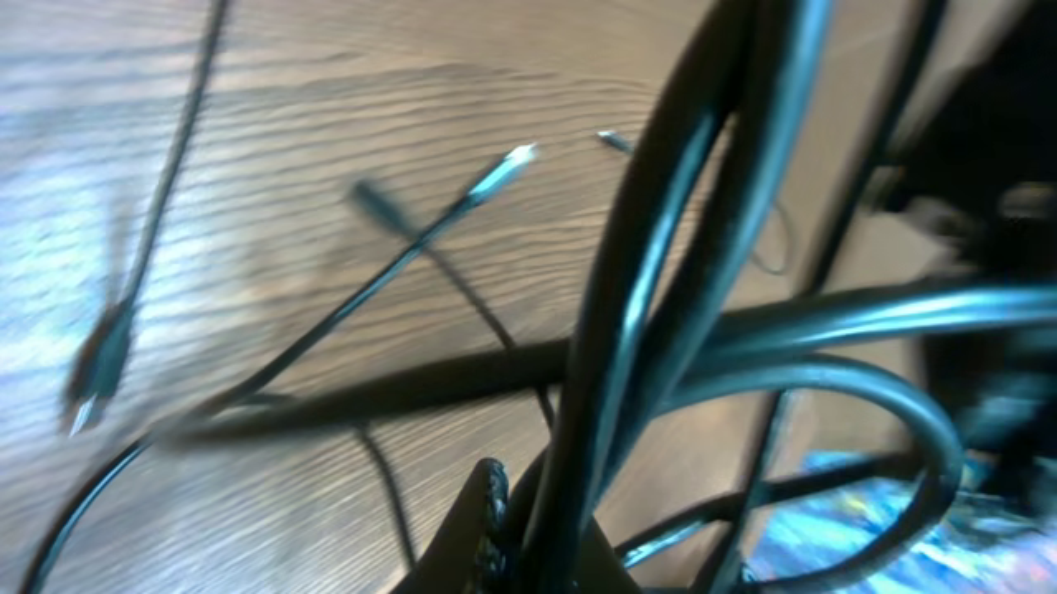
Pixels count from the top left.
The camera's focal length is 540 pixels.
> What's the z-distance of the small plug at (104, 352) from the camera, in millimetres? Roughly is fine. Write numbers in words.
two hundred nine millimetres
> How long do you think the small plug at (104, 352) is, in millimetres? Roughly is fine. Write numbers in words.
fifty-two millimetres
